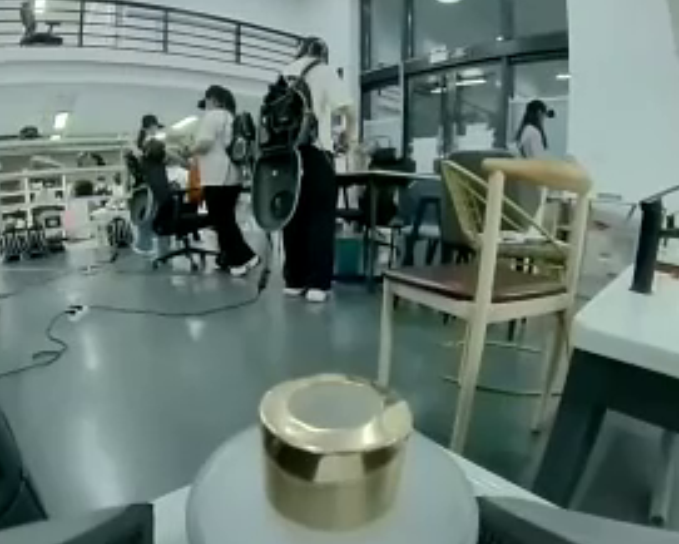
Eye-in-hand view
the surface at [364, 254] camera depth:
2.9 meters
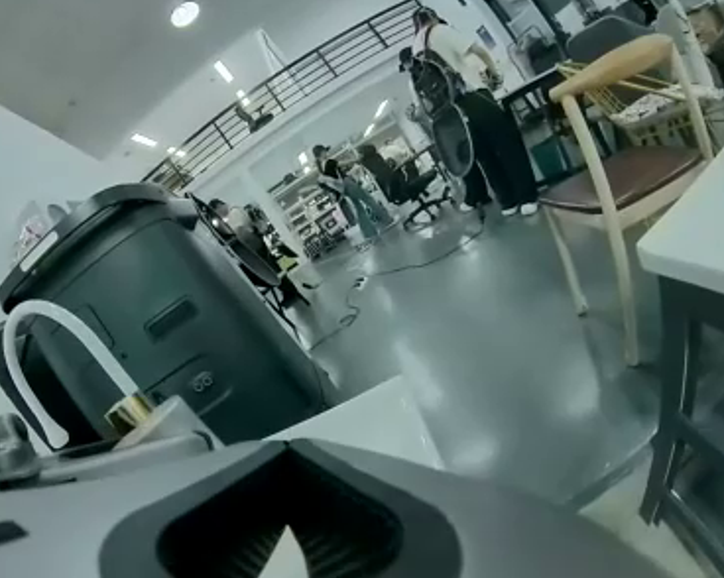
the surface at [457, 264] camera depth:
1.9 meters
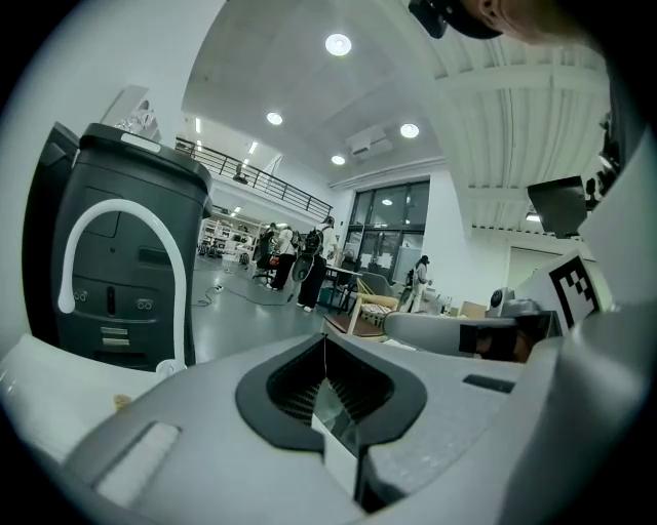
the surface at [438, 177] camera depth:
3.8 meters
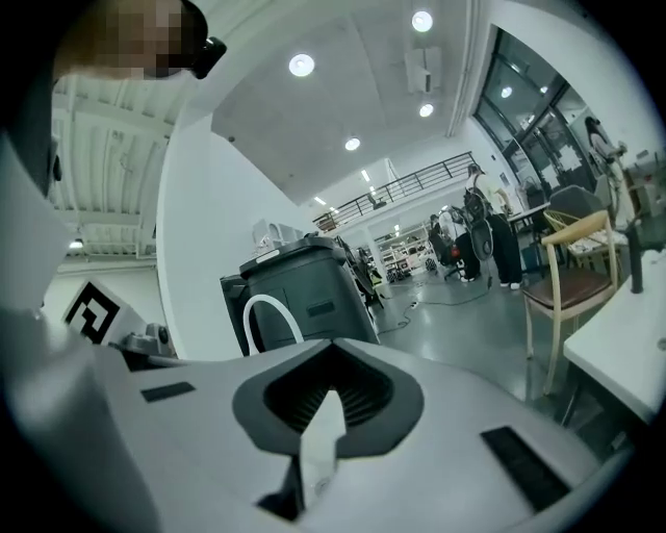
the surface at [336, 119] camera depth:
3.8 meters
